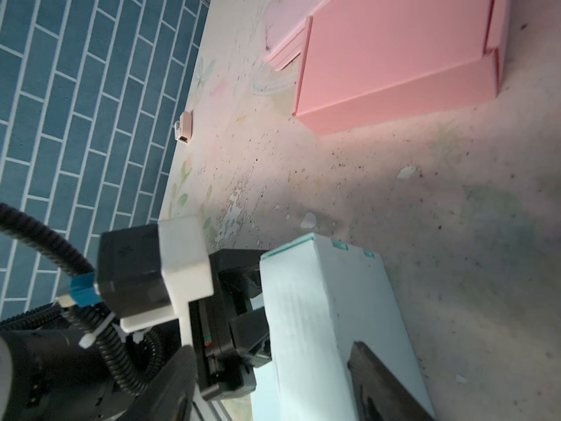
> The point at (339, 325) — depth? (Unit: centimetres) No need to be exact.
about 11cm
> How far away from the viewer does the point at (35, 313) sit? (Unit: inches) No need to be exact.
about 6in
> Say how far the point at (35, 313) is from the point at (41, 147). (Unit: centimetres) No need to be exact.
about 52cm
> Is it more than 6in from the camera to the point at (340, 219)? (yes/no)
yes
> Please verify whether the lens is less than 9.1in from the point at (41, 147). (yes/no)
no
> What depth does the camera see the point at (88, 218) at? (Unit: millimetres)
about 561mm
